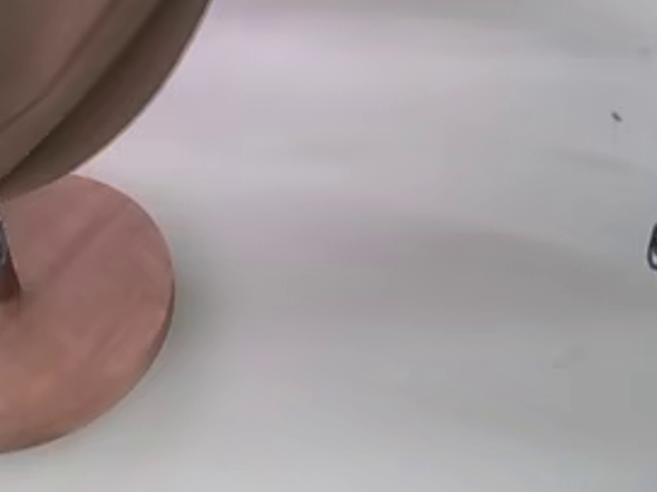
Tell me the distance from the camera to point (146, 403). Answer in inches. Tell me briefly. The camera depth at point (146, 403) is 14.9 in.
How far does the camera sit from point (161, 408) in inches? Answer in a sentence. From where the picture was taken, point (161, 408) is about 14.8 in away.
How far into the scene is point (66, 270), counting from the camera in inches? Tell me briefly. Point (66, 270) is at a depth of 15.9 in.
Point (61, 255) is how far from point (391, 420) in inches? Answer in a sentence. The real-world distance between point (391, 420) and point (61, 255) is approximately 6.1 in.
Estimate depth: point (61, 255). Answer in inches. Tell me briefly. Point (61, 255) sits 16.1 in from the camera.
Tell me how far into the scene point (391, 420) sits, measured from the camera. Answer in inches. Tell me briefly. Point (391, 420) is at a depth of 14.9 in.
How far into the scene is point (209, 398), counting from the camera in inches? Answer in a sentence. The distance between the camera and point (209, 398) comes out to 15.0 in.
